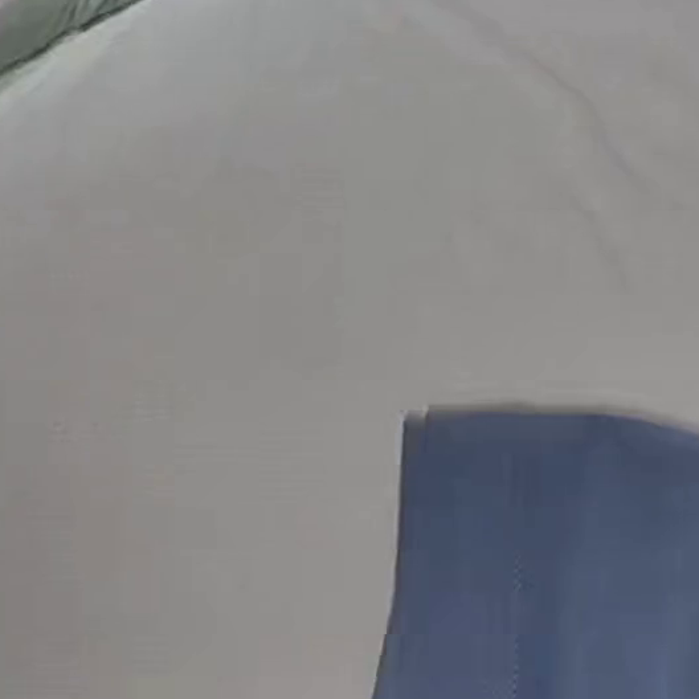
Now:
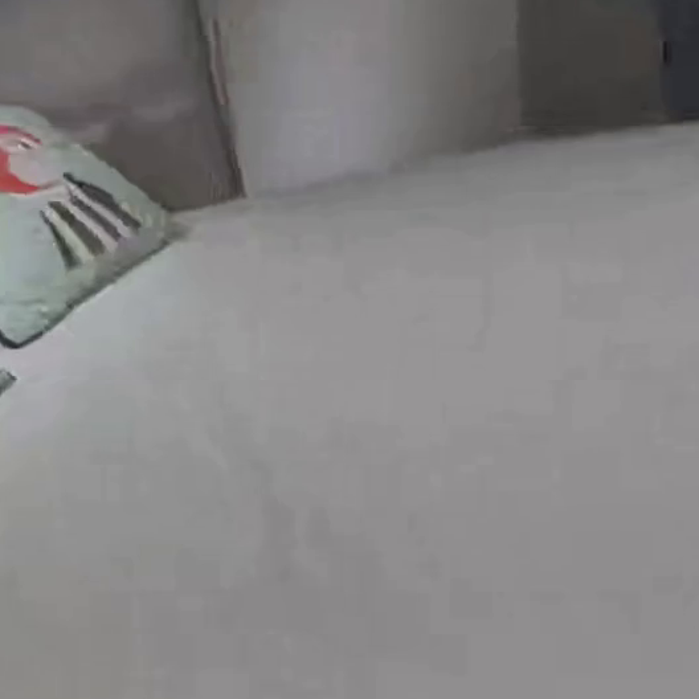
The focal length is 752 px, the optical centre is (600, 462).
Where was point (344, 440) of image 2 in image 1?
[653, 68]
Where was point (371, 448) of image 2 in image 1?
[691, 80]
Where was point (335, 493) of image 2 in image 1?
[665, 112]
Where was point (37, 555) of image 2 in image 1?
[249, 129]
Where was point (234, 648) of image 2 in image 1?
[592, 239]
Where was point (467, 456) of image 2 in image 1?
out of view
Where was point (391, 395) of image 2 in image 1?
[691, 40]
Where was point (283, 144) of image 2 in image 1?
out of view
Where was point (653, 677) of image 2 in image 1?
out of view
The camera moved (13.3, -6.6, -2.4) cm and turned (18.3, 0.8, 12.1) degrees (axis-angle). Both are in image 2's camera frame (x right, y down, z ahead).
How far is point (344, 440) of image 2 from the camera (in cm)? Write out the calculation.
Match in image 1: (653, 68)
Lens distortion: too large to triangulate
Depth ≈ 40.1 cm
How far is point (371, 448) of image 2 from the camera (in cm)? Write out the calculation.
Match in image 1: (691, 80)
Lens distortion: too large to triangulate
Depth ≈ 38.9 cm
